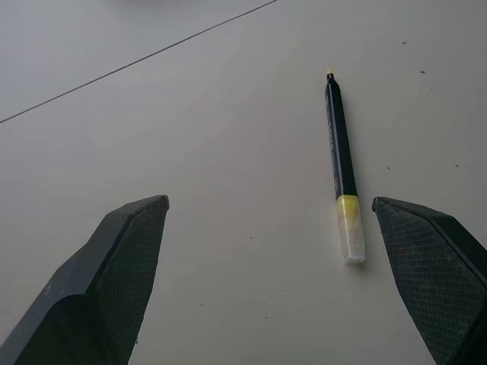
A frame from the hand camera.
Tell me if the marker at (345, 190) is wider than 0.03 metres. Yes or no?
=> No.
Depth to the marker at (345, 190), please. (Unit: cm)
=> 17.5 centimetres.
